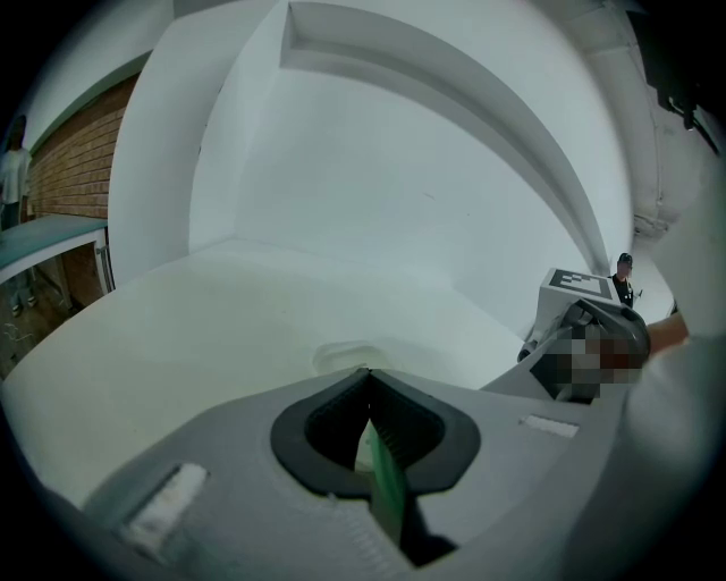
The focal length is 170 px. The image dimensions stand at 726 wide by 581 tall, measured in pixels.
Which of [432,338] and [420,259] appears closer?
[432,338]

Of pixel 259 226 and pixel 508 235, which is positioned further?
pixel 508 235

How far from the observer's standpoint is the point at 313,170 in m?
0.423

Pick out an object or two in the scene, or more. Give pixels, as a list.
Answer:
- thin green strip [386,487]
- table [170,330]
- dish [339,354]

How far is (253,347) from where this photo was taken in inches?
5.91

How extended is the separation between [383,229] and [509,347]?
47.2 cm

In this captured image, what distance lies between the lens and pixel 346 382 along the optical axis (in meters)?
0.087

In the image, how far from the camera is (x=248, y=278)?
10.32 inches

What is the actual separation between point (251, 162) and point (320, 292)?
17.72 inches

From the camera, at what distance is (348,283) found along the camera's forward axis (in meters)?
0.382

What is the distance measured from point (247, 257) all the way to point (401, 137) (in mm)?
539

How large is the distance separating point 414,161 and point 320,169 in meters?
0.286

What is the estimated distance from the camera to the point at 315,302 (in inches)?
10.53

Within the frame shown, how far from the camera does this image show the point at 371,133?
1.313ft

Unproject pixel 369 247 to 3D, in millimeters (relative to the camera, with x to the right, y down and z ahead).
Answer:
(15, -123, 540)

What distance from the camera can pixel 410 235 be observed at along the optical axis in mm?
543

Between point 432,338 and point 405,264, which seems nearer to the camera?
point 432,338

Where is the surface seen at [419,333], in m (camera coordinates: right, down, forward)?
(0.092, 0.079, 0.276)
